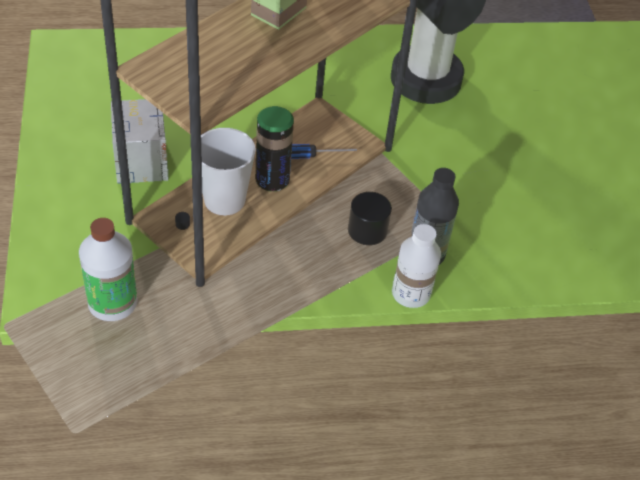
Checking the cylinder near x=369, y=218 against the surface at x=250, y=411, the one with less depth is the cylinder near x=369, y=218.
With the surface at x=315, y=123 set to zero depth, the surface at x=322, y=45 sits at -0.3 metres.
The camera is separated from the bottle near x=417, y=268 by 1.4 metres.
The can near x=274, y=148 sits 1.5 metres from the camera.
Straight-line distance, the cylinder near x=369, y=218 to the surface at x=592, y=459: 1.2 metres.
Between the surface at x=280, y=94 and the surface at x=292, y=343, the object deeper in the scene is the surface at x=292, y=343.
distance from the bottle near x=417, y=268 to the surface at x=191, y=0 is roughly 0.5 metres
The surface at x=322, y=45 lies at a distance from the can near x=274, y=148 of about 0.2 metres.
